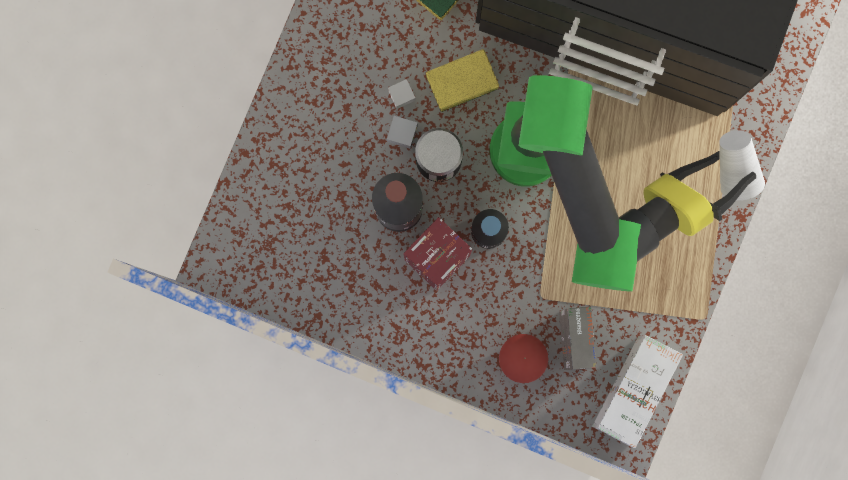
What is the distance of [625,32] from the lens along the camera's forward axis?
2.74 m

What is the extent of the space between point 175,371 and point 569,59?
125.5 centimetres

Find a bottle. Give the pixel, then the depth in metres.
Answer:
[489,228], 3.005 metres

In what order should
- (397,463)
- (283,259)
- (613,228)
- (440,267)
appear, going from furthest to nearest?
(397,463)
(283,259)
(440,267)
(613,228)

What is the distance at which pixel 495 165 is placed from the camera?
309.4 cm

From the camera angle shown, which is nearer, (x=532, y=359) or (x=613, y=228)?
(x=613, y=228)

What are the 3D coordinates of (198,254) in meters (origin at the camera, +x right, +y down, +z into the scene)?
(-0.359, 0.023, 3.120)

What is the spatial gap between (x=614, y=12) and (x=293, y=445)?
1532 mm

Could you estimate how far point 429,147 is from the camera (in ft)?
9.91

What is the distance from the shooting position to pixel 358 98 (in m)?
3.14

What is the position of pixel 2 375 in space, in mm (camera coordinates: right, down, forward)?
(-851, 274, 3955)

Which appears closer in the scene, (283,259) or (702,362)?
(283,259)

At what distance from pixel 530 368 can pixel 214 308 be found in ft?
2.17

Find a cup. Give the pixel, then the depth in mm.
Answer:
(739,164), 2853 mm

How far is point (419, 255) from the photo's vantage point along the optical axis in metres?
2.93

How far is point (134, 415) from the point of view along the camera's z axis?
3.95 meters

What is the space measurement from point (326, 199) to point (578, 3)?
2.012ft

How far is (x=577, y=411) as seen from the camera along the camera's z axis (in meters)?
3.10

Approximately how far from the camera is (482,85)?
10.185 feet
